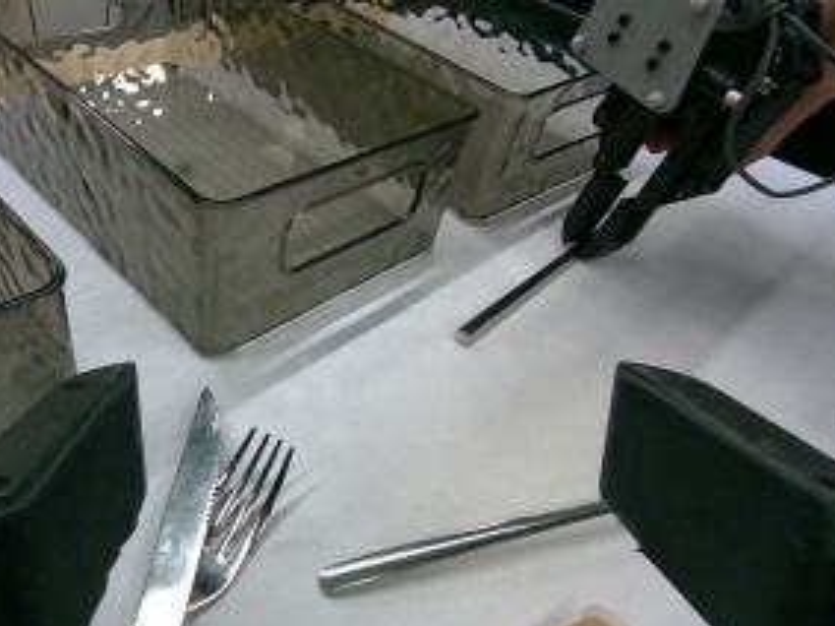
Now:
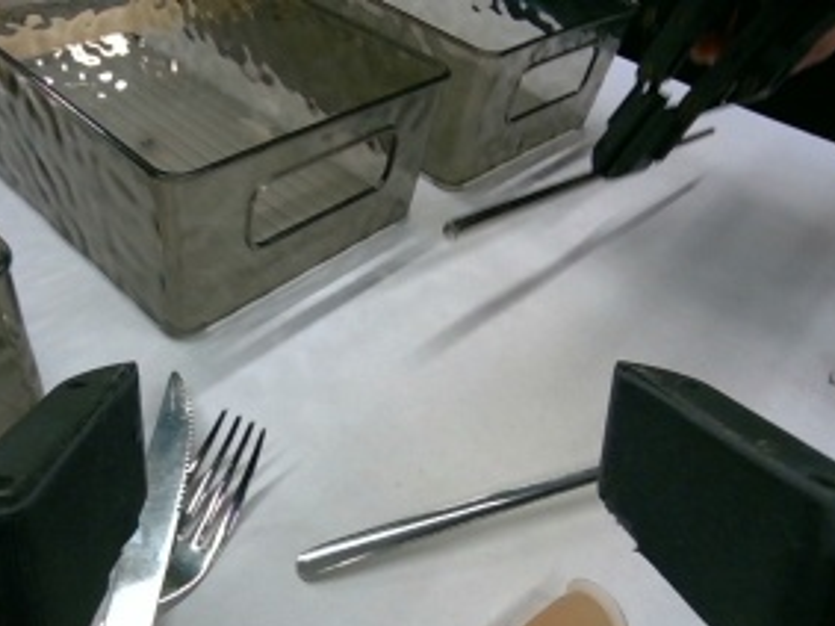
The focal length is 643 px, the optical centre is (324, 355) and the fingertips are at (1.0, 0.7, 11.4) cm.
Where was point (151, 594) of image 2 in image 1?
[179, 602]
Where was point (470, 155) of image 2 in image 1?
[494, 190]
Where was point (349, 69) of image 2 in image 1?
[380, 105]
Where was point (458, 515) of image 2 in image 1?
[477, 538]
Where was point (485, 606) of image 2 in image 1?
out of view
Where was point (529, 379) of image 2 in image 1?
[548, 410]
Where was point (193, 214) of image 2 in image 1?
[231, 239]
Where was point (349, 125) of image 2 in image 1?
[382, 160]
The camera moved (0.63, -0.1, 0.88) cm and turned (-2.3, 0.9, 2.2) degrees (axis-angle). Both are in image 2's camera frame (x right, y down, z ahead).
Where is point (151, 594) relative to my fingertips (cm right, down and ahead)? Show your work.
In image 1: (179, 602)
Lens distortion: small
With the camera's turn undone = (179, 602) rotated by (2.3, -0.9, -2.2) degrees = (180, 579)
Disparity in x = 180 − 151 = 29 px
Pixels from centre = 180 − 324 = -144 px
Depth = (focal length × move right − pixels from centre × move ahead) / disparity = (643 × 0.63 − (-144) × 0.88) / 29 = (405.09 − (-126.72)) / 29 = 531.81 / 29 = 18.3 cm
Right of the camera = (x − centre x) × depth / focal length = (151 − 324) × 18.3 / 643 = -4.9 cm
Down from the camera = (y − centre y) × depth / focal length = (594 − 355) × 18.3 / 643 = 6.8 cm
Offset = (right, down, depth) − fingertips = (-4.9, 6.8, 18.3) − (1.0, 0.7, 11.4) = (-5.9, 6.1, 6.9) cm
Between the fingers? no
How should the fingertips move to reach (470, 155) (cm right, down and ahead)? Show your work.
In image 1: (494, 190)
Lens distortion: small
With the camera's turn undone = (494, 190) rotated by (2.3, -0.9, -2.2) degrees = (478, 157)
Disparity in x = 478 − 470 = 8 px, too small to triangulate
Depth by eye ≈ 34.3 cm
Right of the camera = (x − centre x) × depth / focal length = (470 − 324) × 34.3 / 643 = 7.8 cm
Down from the camera = (y − centre y) × depth / focal length = (155 − 355) × 34.3 / 643 = -10.7 cm
Offset = (right, down, depth) − fingertips = (7.8, -10.7, 34.3) − (1.0, 0.7, 11.4) = (6.8, -11.4, 22.9) cm
Between the fingers? no
